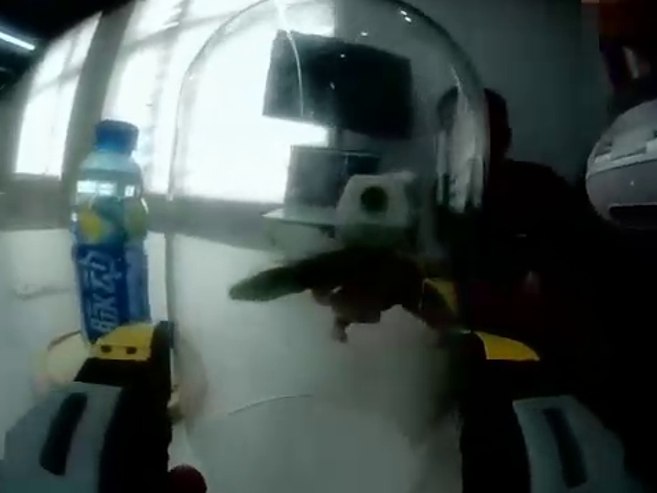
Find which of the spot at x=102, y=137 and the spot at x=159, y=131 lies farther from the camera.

The spot at x=159, y=131, by depth.

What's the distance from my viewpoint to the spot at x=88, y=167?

0.16 meters, roughly.

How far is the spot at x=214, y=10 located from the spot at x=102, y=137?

Close to 1.96 meters.

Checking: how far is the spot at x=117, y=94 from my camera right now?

The camera is 1.56 meters from the spot at x=117, y=94.

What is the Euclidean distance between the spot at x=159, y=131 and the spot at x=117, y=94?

Around 0.71 meters.

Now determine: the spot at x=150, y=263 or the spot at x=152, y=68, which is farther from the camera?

The spot at x=152, y=68 is further away.

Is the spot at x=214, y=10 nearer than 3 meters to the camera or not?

Yep

